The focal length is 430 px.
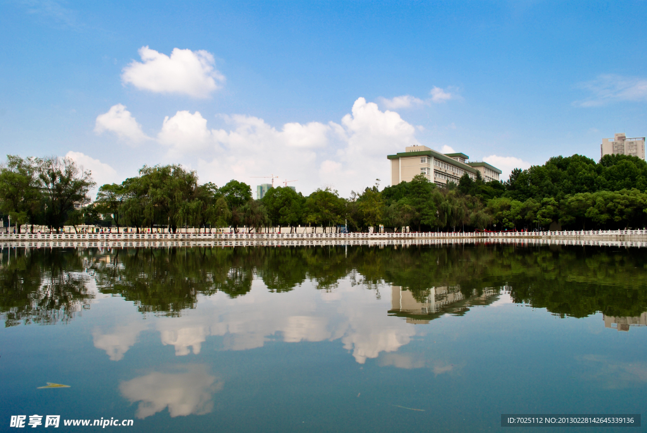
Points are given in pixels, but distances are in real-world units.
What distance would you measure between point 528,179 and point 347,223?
37.3 m

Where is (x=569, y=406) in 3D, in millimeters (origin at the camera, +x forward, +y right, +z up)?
(5102, 2945, -2276)

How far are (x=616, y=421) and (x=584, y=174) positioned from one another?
7861cm

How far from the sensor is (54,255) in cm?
2784

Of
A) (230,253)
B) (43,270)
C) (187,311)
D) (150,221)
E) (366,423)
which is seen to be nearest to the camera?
(366,423)

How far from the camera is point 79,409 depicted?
5.06 metres

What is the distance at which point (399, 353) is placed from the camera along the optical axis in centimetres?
679

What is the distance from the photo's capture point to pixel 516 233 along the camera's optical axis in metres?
61.2

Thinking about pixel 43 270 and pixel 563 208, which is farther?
pixel 563 208

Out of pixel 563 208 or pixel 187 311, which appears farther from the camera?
pixel 563 208

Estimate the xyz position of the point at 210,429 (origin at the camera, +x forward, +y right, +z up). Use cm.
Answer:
(457, -121, -228)

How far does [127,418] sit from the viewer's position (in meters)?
4.87

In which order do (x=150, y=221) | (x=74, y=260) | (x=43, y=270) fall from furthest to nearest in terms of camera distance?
(x=150, y=221) > (x=74, y=260) > (x=43, y=270)

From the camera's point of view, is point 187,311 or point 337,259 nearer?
point 187,311

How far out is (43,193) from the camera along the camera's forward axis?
4934 centimetres

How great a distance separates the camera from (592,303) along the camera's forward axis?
35.3 feet

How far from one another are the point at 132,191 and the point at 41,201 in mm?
9573

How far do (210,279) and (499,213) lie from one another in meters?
61.1

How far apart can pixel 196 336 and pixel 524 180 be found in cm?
8174

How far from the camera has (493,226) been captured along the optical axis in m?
75.1

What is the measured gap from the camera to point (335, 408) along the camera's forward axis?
16.5 feet

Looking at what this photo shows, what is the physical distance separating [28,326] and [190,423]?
5.93m

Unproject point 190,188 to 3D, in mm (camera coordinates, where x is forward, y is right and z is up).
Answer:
(52219, -16292, 3483)
